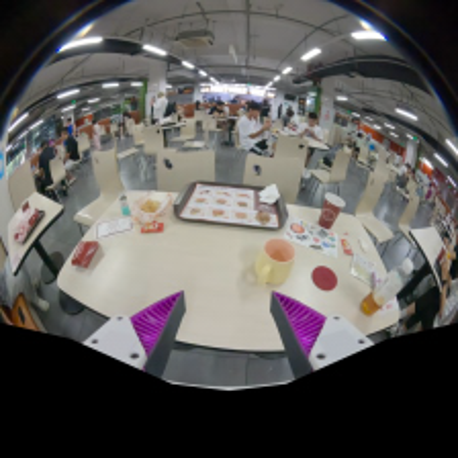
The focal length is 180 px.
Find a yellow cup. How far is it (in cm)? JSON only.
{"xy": [275, 264], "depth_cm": 40.2}
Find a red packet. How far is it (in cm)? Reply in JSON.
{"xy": [84, 252], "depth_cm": 42.4}
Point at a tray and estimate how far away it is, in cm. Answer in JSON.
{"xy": [279, 209], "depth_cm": 69.1}
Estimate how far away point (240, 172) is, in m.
2.897
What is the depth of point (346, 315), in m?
0.364
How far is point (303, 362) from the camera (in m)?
0.064
